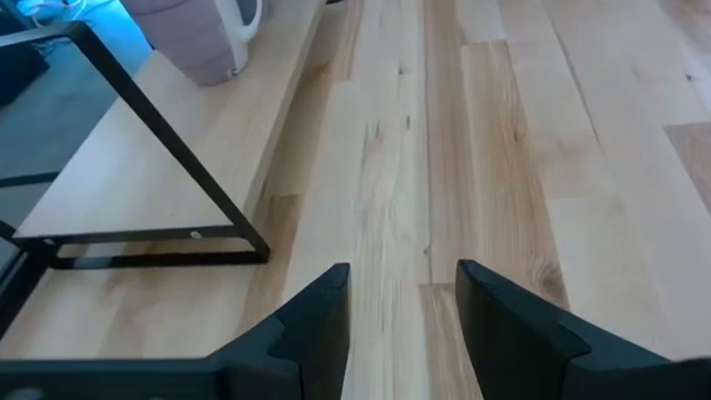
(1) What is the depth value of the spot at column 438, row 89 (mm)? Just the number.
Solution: 368
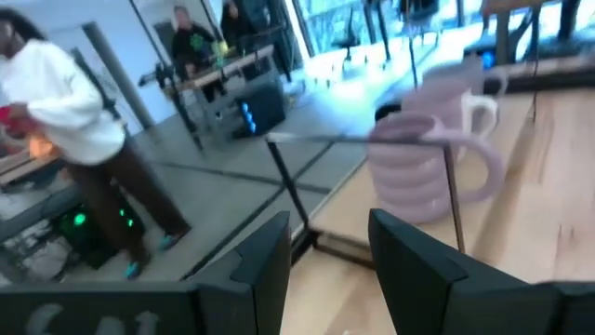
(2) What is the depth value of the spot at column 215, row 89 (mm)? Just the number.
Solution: 3399
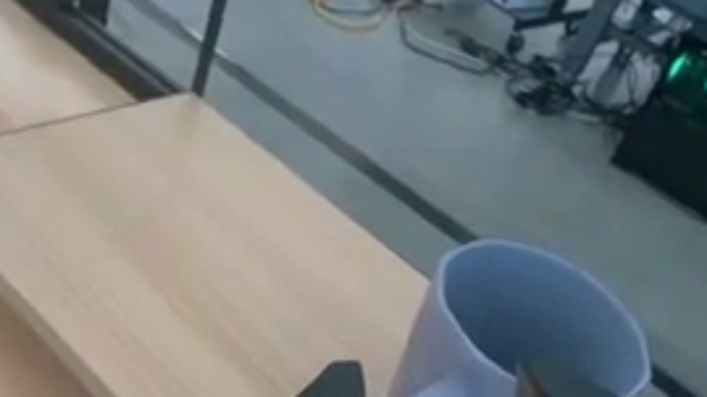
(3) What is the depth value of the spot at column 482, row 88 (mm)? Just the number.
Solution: 3008
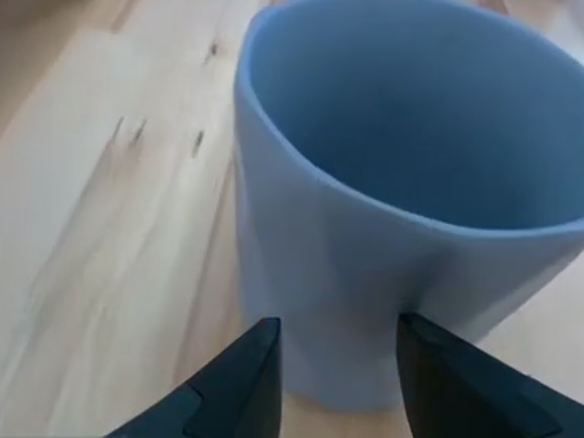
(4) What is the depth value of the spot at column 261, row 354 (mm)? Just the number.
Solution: 84
